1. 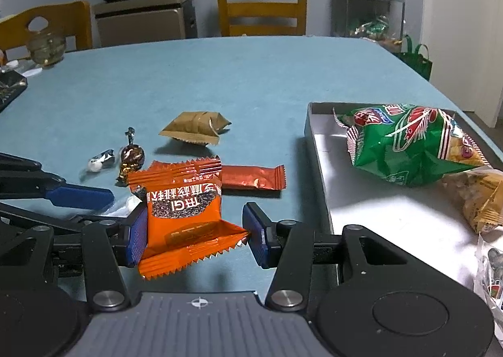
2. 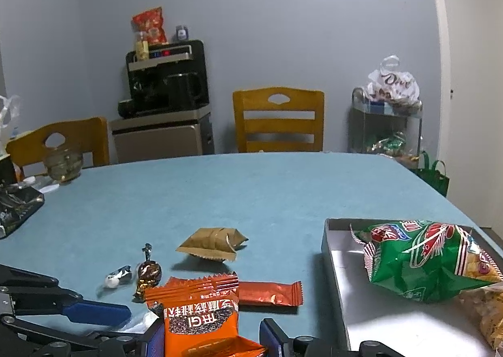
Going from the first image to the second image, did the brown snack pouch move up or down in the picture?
Down
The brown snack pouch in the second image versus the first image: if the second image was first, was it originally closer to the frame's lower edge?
Yes
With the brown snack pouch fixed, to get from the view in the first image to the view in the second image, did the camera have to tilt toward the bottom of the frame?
No
